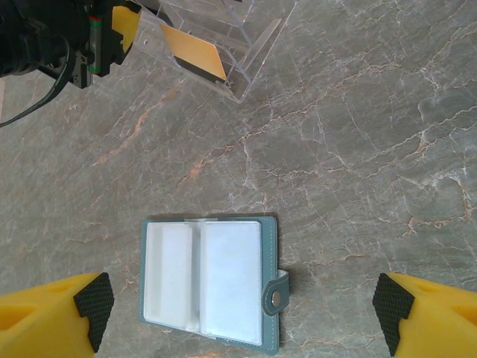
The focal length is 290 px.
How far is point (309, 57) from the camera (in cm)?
24.2
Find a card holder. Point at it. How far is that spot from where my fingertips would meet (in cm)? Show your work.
Where the fingertips would meet: at (242, 286), depth ~ 9.3 cm
Card holder: at (212, 283), depth ~ 25.3 cm
Ahead = object depth - fingertip depth = 25.3 - 9.3 = 16.0 cm
Right of the fingertips ~ -2.5 cm
Down from the fingertips ~ 5.8 cm
Straight-line distance = sqrt(ahead**2 + right**2 + down**2) = sqrt(16.0**2 + (-2.5)**2 + 5.8**2) = 17.2 cm
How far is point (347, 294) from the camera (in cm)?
20.2
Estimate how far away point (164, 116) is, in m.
0.328
